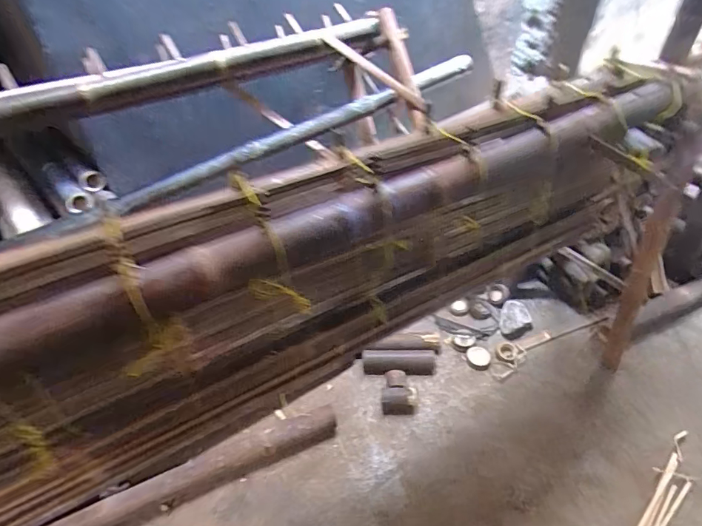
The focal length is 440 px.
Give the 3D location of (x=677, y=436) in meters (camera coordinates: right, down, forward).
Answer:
(0.994, 0.530, 1.283)

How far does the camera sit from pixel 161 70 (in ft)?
3.680

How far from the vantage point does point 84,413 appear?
0.732m

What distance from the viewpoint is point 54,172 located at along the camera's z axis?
1523 millimetres

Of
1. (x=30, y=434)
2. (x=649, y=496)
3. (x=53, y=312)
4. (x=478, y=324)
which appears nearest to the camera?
(x=53, y=312)

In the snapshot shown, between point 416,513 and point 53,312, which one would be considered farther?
point 416,513

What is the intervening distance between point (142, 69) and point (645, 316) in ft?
5.973

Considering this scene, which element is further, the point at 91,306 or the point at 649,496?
the point at 649,496

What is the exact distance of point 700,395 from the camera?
137.0cm

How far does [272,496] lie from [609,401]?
3.583ft

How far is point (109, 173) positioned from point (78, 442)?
3.236 ft

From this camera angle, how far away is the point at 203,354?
80.8cm

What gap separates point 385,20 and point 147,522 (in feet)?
5.034

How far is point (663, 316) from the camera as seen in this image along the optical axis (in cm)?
161.1

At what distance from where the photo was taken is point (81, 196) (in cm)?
147.6

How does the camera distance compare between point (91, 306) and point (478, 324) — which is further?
point (478, 324)

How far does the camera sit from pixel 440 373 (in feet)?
4.960

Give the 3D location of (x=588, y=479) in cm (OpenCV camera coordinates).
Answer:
(69.3, 63.2, 123.9)

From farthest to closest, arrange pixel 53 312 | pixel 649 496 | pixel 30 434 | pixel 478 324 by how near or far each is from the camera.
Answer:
pixel 478 324 > pixel 649 496 > pixel 30 434 > pixel 53 312

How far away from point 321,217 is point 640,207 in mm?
1301

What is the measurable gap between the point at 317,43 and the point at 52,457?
115.8 cm

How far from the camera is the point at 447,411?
1.416 meters

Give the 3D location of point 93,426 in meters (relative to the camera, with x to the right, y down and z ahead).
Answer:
(-0.421, 0.269, 0.739)
